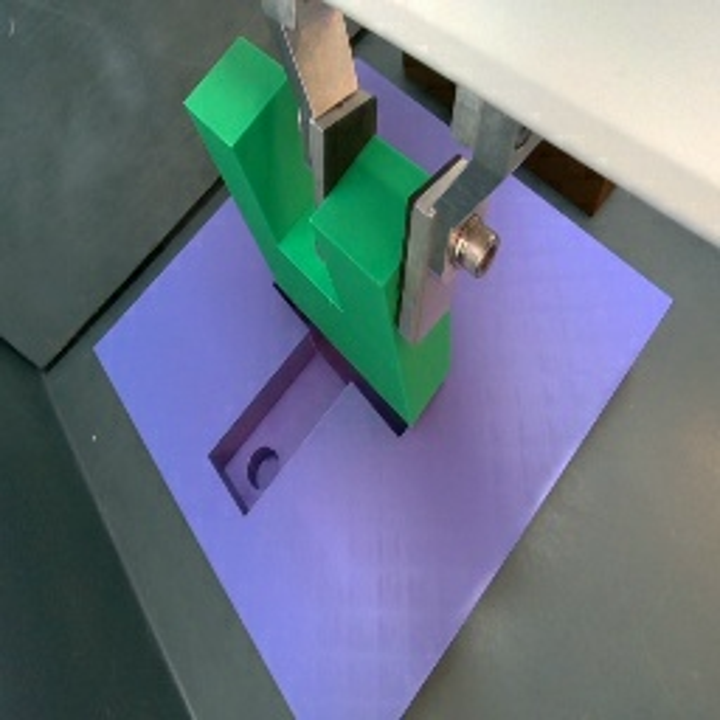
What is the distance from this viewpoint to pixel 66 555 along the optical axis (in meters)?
0.252

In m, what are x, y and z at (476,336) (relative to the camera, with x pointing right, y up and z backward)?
(0.065, 0.011, -0.229)

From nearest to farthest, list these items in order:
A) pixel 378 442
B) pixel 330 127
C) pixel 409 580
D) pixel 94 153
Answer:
1. pixel 330 127
2. pixel 409 580
3. pixel 378 442
4. pixel 94 153

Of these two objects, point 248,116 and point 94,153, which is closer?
point 248,116

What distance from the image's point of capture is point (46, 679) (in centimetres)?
20.2

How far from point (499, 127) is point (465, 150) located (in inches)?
7.29

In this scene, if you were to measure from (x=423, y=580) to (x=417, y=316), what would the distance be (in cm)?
10.6

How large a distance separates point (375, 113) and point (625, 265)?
0.161 metres

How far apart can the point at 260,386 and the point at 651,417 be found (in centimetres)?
22.3

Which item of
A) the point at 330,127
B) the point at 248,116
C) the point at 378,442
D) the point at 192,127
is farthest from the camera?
the point at 192,127

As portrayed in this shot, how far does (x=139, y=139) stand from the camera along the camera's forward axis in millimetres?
336

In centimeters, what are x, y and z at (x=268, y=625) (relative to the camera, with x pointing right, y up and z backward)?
(-3.8, -9.1, -20.1)

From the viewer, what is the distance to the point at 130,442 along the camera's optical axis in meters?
0.306

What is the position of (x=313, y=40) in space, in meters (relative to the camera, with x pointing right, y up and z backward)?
(-0.011, 0.068, -0.123)

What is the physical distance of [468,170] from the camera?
106mm

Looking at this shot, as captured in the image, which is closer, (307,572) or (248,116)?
(248,116)

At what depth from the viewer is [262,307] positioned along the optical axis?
25.8 cm

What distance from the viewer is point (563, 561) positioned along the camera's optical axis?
0.236 metres

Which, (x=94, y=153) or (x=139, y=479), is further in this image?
(x=94, y=153)

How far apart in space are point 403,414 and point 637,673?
152mm

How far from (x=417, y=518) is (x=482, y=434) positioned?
4.4 centimetres

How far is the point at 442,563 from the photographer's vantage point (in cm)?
19.7

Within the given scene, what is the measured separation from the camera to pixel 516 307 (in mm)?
230
